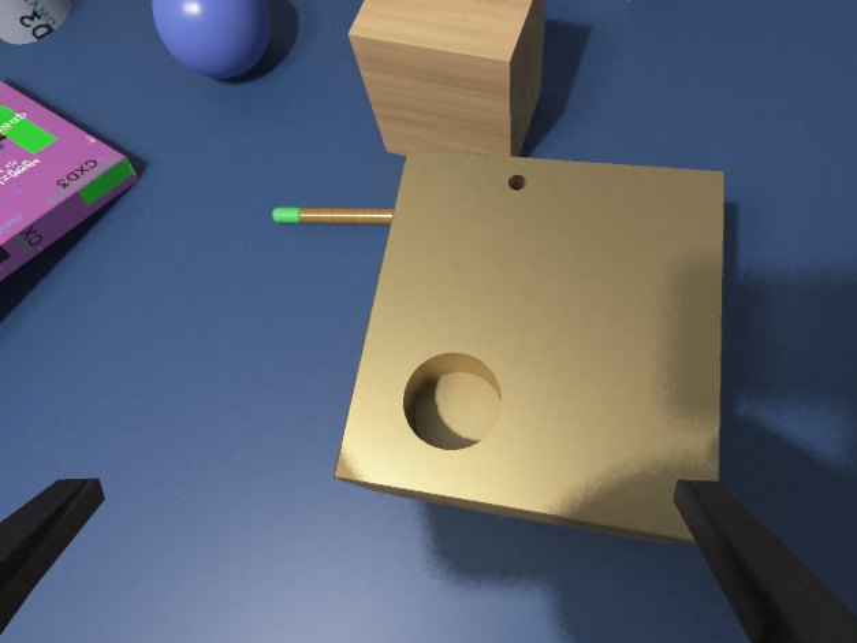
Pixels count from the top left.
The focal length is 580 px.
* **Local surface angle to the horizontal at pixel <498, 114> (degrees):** 90°
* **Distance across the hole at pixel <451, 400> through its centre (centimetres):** 3.0 cm
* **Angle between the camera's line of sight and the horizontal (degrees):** 68°
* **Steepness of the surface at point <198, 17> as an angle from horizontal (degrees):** 49°
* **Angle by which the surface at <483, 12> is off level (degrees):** 0°
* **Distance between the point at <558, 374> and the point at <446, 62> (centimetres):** 12.8 cm
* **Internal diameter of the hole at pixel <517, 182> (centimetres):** 0.6 cm
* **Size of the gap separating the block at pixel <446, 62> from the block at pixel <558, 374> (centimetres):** 3.5 cm
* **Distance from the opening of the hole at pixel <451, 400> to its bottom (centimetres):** 2.3 cm
